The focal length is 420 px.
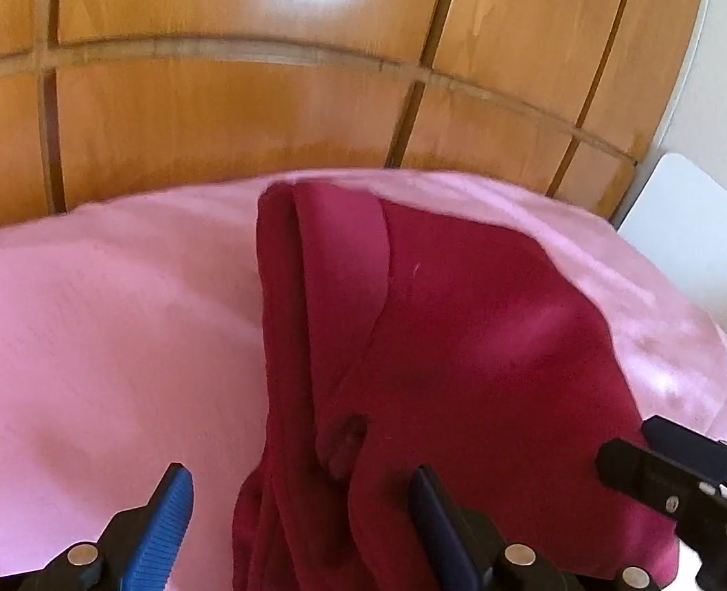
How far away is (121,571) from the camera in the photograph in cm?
5.6

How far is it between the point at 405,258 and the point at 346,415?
0.097 m

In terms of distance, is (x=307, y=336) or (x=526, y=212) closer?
(x=307, y=336)

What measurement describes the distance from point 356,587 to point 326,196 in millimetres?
178

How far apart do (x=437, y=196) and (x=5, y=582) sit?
1.555ft

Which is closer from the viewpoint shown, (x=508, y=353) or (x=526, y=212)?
(x=508, y=353)

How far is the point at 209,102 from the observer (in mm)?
358

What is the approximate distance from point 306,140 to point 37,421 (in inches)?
15.21

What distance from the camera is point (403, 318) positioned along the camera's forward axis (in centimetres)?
18.0

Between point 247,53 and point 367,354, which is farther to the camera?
point 247,53

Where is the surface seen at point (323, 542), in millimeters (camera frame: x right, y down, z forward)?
(-10, 71, 107)

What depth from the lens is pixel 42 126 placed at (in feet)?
0.900

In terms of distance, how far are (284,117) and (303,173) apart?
2.54 inches

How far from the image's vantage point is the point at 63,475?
0.416 feet

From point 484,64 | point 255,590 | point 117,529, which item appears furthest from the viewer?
point 484,64

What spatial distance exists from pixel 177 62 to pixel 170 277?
221mm

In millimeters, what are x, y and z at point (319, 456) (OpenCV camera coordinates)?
(-13, 50, 125)

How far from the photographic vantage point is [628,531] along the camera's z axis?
11.5cm

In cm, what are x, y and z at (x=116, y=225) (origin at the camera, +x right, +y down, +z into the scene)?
(-17.7, -5.7, 27.0)

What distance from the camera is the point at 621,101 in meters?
0.654

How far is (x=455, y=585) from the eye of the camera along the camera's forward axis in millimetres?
73

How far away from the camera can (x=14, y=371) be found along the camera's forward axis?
0.154 m

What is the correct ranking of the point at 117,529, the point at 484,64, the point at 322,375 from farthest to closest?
the point at 484,64
the point at 322,375
the point at 117,529
